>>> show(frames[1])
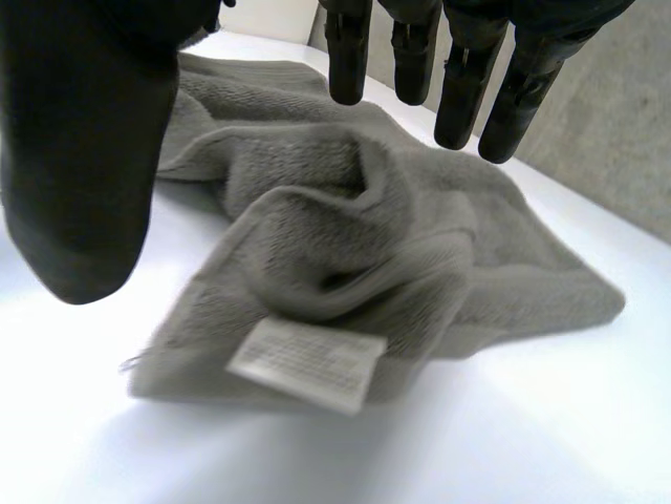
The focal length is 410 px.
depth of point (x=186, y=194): 28 cm.
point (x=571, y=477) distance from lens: 20 cm.
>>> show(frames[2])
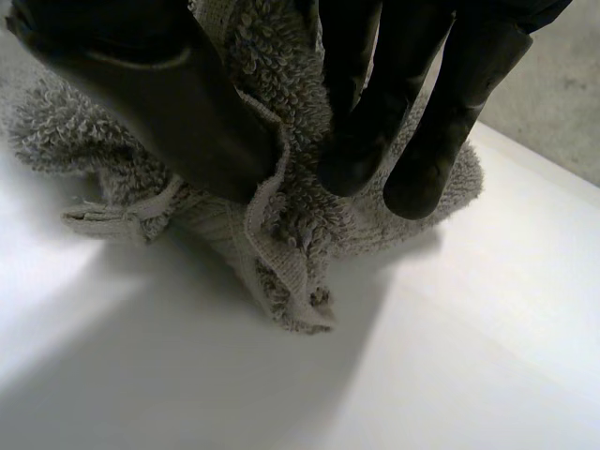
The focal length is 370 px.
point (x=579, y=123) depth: 56 cm.
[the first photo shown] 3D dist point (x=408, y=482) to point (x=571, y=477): 9 cm.
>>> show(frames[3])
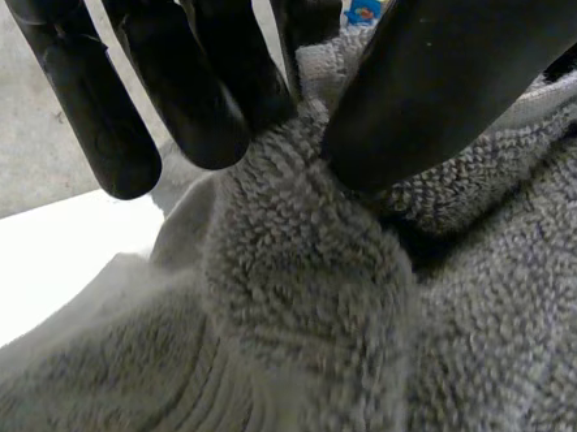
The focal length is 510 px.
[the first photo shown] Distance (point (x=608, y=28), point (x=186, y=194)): 65 cm.
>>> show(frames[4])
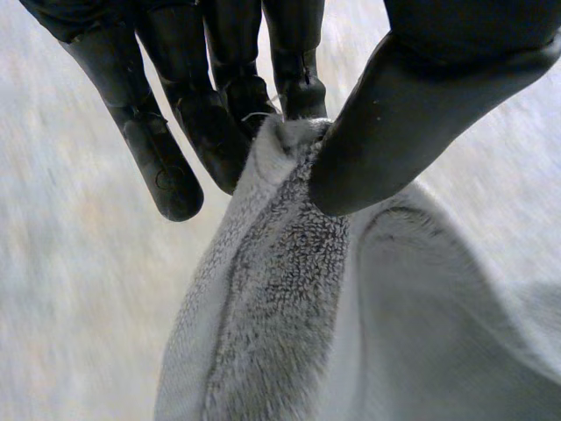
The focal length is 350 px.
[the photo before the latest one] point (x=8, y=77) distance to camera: 59 cm.
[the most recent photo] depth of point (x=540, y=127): 79 cm.
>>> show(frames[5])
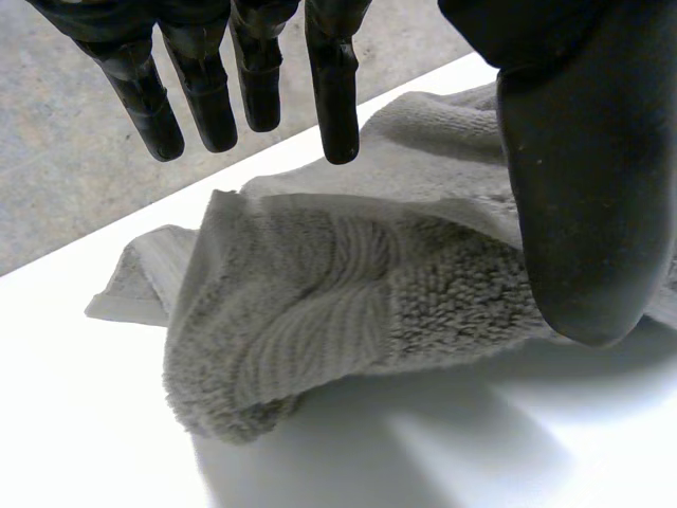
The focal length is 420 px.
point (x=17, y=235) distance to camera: 57 cm.
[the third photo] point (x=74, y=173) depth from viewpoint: 66 cm.
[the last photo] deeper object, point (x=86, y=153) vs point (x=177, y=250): Point (x=86, y=153).
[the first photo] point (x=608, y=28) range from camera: 59 cm.
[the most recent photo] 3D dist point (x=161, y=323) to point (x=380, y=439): 18 cm.
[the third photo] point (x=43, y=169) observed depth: 63 cm.
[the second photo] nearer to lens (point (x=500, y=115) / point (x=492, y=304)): Point (x=492, y=304).
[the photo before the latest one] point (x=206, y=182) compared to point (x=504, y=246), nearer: Point (x=206, y=182).
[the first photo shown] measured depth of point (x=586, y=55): 61 cm.
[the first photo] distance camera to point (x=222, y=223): 27 cm.
